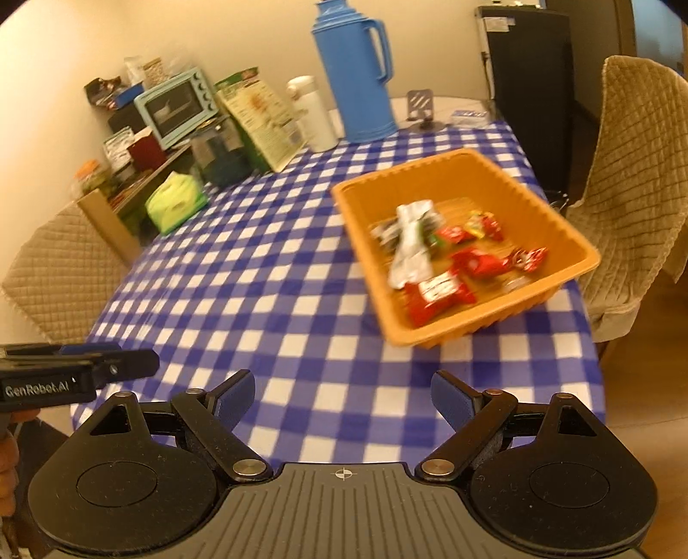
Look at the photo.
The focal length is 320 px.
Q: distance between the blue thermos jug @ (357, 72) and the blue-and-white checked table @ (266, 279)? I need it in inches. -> Roughly 19.2 inches.
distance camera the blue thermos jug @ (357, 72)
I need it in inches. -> Approximately 22.1 inches.
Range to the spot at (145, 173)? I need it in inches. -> 40.5 inches.
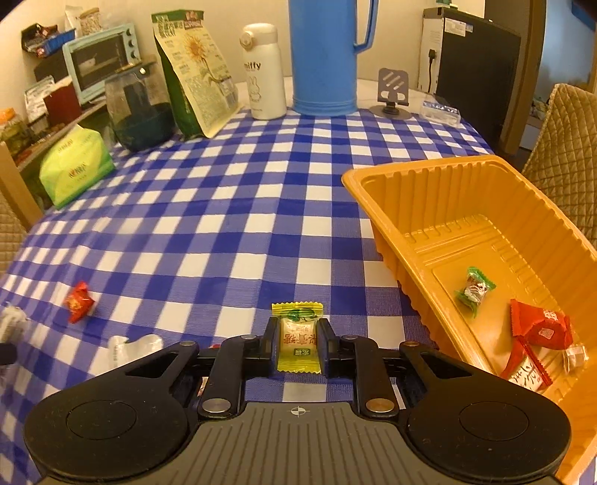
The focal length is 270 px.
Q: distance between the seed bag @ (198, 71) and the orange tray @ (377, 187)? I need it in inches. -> Roughly 16.3 inches.
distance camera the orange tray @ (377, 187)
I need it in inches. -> Approximately 8.7 inches.
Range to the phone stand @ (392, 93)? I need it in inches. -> 17.3 inches.
